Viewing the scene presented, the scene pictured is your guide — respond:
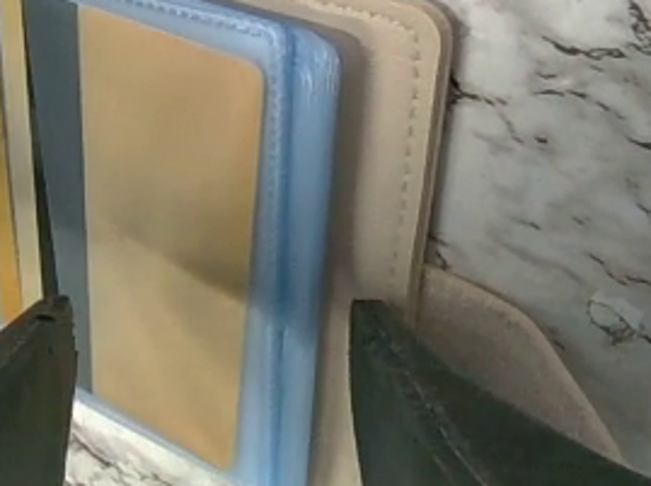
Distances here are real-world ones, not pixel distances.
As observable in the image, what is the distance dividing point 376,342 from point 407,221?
0.026 m

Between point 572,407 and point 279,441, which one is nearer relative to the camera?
point 572,407

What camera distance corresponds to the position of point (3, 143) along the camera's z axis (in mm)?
185

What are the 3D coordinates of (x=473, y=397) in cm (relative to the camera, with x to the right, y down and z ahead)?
(1.5, 1.6, 10.3)

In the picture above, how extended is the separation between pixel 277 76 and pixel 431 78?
0.023 m

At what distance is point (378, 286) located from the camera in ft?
0.498

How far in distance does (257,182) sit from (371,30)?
32 mm

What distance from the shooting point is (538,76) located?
0.406ft

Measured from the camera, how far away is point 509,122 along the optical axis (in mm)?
129

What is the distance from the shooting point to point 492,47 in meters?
0.126

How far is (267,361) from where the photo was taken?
0.549 ft

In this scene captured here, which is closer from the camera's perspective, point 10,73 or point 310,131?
point 310,131

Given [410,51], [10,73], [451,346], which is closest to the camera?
[410,51]

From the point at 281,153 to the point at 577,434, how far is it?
0.061 m

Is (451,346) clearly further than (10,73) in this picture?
No

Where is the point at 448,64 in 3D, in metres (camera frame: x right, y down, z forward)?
(0.017, -0.024, 0.130)

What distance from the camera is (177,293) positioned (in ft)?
0.564

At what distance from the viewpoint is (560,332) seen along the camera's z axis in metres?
0.140

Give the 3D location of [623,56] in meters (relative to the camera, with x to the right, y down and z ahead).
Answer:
(0.036, -0.023, 0.117)

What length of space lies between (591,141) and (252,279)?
6.2 centimetres

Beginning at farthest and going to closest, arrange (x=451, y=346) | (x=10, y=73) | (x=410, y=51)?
(x=10, y=73)
(x=451, y=346)
(x=410, y=51)

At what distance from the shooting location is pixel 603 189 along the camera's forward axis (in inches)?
4.97

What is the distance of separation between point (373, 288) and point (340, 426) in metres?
0.033
